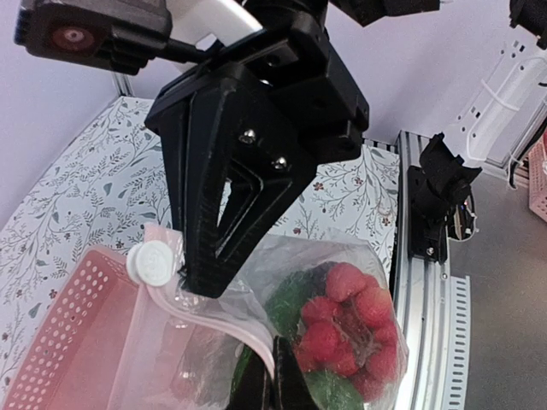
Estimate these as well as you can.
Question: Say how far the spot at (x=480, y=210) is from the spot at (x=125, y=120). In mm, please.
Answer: 792 mm

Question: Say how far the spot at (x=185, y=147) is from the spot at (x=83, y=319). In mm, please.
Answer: 352 mm

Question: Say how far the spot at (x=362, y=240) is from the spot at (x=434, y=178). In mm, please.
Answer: 144 mm

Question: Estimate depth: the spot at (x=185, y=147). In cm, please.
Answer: 11.0 cm

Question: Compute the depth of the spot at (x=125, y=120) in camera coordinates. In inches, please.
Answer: 24.0 in

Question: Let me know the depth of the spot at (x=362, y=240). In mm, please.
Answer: 430 mm

